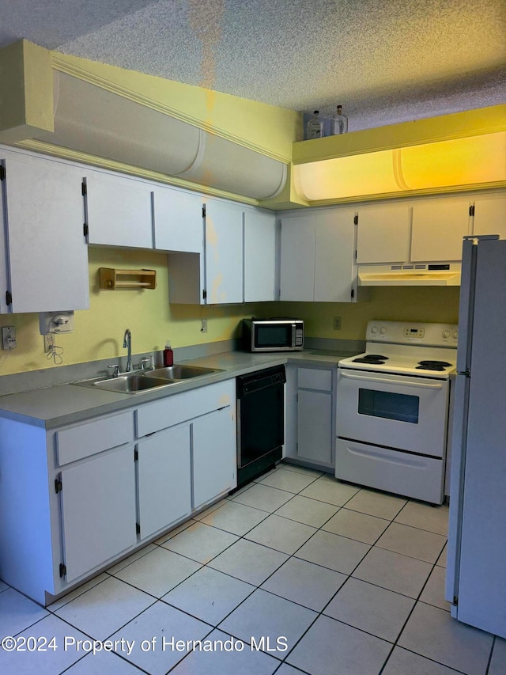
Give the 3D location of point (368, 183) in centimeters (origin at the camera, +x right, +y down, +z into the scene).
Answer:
(88, -118, 364)

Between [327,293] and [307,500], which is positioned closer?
[307,500]

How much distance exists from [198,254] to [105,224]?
816mm

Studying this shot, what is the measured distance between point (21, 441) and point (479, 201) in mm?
3059

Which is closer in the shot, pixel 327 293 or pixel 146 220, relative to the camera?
pixel 146 220

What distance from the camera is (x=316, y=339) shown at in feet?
14.1

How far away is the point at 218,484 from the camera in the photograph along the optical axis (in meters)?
3.14

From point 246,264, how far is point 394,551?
2240mm

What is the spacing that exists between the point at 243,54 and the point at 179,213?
3.38 feet

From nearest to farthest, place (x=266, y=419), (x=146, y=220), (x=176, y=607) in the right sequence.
(x=176, y=607)
(x=146, y=220)
(x=266, y=419)

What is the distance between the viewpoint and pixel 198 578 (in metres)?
2.40

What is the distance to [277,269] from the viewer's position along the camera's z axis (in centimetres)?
410

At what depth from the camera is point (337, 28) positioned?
2.14 m

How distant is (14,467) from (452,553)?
80.1 inches

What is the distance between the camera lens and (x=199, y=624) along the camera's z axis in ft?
6.84

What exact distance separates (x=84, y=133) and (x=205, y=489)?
7.00 ft

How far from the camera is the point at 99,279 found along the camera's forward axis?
296cm

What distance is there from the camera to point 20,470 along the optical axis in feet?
7.29

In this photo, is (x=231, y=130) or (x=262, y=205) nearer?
(x=231, y=130)

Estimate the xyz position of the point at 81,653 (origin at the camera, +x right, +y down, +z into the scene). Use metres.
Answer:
(-0.69, 1.28, 1.93)

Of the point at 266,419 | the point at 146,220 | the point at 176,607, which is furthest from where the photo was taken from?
the point at 266,419

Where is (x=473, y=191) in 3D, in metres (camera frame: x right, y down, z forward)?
(1.46, -0.97, 3.18)

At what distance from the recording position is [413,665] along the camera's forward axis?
6.14 ft
